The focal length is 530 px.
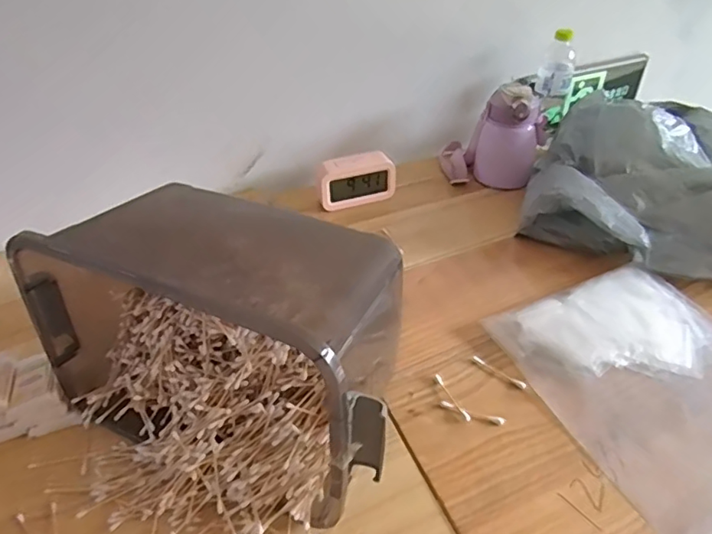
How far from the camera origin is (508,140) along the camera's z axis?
0.946 metres

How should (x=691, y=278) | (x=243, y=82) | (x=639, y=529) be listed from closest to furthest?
(x=639, y=529) → (x=691, y=278) → (x=243, y=82)

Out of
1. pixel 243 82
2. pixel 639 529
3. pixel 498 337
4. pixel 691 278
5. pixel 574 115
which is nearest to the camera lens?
pixel 639 529

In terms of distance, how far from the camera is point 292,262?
1.853 feet

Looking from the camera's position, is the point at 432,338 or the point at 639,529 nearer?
the point at 639,529

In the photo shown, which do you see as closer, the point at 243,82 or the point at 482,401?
the point at 482,401

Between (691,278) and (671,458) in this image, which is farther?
(691,278)

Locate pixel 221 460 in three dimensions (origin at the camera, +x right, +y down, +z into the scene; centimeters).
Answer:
(-13.8, 19.9, 54.7)

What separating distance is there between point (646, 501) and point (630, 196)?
48.0 cm

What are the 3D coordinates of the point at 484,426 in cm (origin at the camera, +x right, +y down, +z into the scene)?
(14.6, 18.1, 60.6)

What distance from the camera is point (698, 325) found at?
2.295 ft

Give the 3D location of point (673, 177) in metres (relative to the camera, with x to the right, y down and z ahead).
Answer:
(0.491, -0.138, 0.825)

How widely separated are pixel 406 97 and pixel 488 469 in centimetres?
75.1

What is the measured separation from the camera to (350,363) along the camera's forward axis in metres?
0.570

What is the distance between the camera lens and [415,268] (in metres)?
0.821

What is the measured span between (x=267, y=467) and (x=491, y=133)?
0.698 meters

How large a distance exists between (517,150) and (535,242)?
183 mm

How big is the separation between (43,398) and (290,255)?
0.324 metres

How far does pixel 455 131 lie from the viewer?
108.4cm

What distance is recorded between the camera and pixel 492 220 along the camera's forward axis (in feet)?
3.032

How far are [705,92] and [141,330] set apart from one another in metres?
1.570

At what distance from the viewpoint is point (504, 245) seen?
879mm

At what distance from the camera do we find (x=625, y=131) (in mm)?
851
